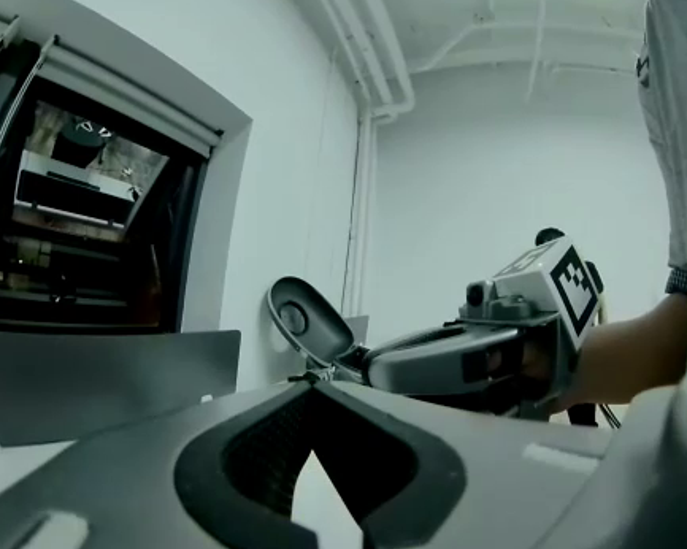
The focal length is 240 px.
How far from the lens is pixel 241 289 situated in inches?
32.00

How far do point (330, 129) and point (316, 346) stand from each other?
132.7 centimetres

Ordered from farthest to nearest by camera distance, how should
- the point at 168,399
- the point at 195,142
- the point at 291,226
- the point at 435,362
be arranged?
the point at 291,226 > the point at 195,142 > the point at 168,399 > the point at 435,362

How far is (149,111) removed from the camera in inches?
21.94

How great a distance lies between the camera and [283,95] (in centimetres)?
92.8

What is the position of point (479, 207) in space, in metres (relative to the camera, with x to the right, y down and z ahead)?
(1.077, -0.515, 1.731)

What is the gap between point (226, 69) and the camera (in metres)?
0.616

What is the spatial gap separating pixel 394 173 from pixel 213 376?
2.023 meters

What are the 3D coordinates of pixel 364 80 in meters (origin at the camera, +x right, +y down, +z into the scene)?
(0.204, -1.535, 1.574)

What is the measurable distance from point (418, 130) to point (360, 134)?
0.557 m

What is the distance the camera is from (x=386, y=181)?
2.031m

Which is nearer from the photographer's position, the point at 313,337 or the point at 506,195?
the point at 313,337

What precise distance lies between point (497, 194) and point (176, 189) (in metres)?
2.127

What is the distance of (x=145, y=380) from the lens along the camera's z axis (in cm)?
42.9

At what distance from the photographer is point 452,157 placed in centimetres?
183.8

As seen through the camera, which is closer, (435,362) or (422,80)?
(435,362)

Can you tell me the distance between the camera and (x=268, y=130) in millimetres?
867

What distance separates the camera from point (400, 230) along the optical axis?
1.945 m

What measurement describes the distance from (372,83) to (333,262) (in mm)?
1510

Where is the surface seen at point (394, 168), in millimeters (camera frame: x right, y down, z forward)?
(468, -936, 2018)

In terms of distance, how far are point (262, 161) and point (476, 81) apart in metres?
2.356

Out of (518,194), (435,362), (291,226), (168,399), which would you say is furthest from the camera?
(518,194)

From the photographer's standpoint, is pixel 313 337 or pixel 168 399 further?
pixel 313 337
